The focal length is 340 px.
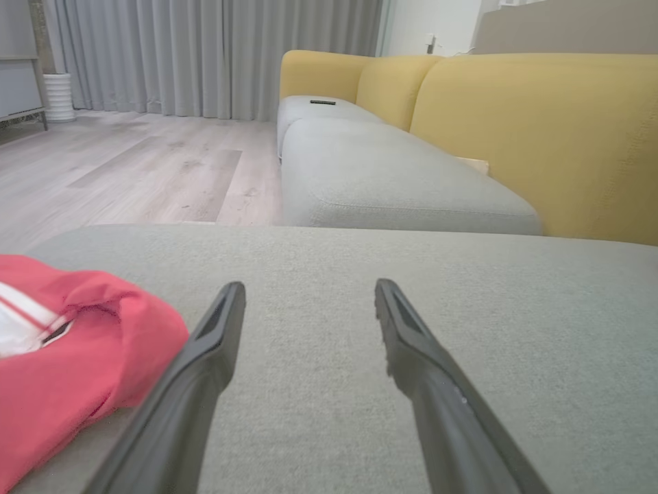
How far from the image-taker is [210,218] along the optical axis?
4.405 feet

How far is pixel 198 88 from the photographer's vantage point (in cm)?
341.8

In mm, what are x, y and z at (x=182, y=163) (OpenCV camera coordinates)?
(-870, -497, 1955)

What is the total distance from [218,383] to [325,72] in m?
2.99

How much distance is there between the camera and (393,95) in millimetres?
1911

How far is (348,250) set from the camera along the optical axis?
415 mm

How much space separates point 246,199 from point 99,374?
144.7cm

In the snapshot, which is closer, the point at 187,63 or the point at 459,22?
the point at 459,22

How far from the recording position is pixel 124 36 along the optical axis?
122.45 inches

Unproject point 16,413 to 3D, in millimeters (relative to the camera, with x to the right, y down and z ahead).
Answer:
(-164, 87, 155)

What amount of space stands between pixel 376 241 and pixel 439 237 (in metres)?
0.10

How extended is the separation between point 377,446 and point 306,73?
115.45 inches

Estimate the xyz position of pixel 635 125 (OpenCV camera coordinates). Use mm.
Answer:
(590, -234, 661)

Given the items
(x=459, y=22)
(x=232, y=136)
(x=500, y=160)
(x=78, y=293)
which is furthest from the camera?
(x=232, y=136)

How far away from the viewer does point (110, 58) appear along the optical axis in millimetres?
3169

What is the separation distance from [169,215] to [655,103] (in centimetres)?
143.7

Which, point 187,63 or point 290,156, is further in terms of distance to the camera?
point 187,63

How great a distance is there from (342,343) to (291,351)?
0.04m

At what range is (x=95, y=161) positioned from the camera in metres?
1.85

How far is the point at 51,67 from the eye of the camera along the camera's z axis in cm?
257.6

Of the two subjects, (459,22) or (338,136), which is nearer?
(338,136)

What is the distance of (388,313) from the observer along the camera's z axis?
91 mm

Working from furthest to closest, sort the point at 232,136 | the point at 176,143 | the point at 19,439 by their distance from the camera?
the point at 232,136 → the point at 176,143 → the point at 19,439
